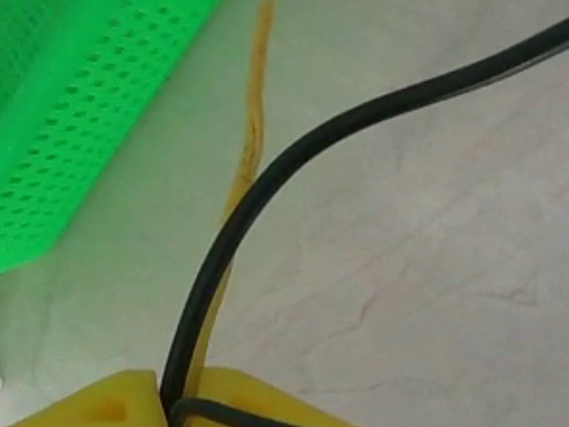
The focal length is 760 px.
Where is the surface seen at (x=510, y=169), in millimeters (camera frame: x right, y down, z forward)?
(69, -15, 248)

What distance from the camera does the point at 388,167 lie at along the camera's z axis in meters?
0.269

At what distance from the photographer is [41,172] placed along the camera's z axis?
282 millimetres

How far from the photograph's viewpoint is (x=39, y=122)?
23.2 centimetres

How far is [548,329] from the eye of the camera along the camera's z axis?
244mm

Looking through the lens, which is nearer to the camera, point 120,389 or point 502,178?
point 120,389

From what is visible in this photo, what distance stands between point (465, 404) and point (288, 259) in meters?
0.077

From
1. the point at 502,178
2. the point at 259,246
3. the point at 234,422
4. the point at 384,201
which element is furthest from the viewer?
the point at 259,246

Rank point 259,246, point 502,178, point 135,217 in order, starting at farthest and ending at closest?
point 135,217, point 259,246, point 502,178

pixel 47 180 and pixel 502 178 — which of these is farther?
pixel 47 180

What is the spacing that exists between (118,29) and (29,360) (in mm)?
195

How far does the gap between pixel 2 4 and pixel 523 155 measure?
26.9 centimetres

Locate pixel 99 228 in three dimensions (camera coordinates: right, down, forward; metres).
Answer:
(-0.085, 0.007, 0.344)

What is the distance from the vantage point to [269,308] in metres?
0.296

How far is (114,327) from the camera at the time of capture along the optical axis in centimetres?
33.9

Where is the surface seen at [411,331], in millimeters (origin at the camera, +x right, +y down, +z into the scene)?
(41, 38, 267)

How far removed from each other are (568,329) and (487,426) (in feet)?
0.131

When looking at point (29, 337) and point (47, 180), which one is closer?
point (47, 180)

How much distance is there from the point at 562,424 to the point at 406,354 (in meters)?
0.049

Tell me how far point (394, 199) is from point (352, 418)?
78mm

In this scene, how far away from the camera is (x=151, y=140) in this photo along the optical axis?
1.070 ft

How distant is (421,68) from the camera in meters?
0.262

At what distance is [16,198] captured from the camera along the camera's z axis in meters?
0.281
